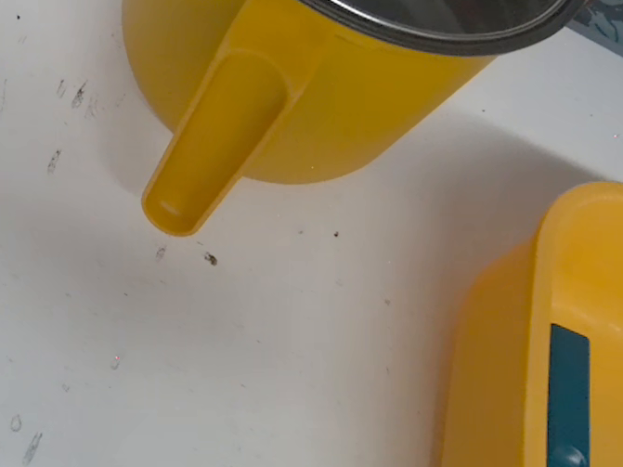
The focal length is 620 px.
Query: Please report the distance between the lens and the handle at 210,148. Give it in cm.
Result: I'd estimate 21.9 cm.
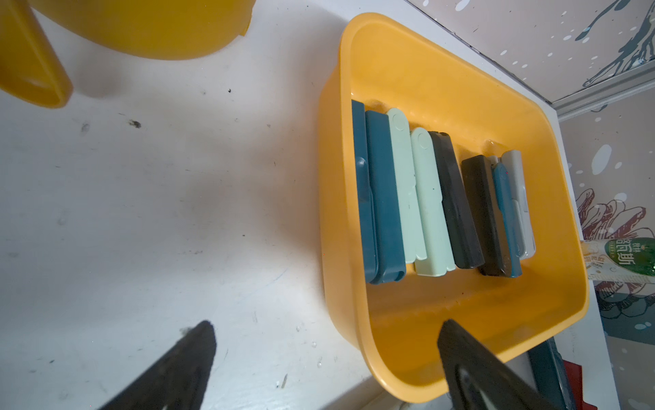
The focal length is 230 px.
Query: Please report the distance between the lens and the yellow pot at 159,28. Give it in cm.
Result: I'd estimate 13.1 cm.
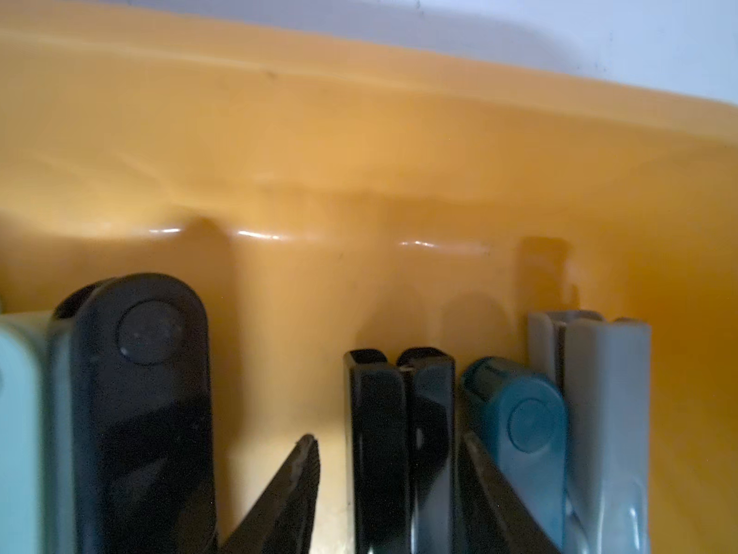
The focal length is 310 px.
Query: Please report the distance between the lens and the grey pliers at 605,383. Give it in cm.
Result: I'd estimate 9.5 cm.
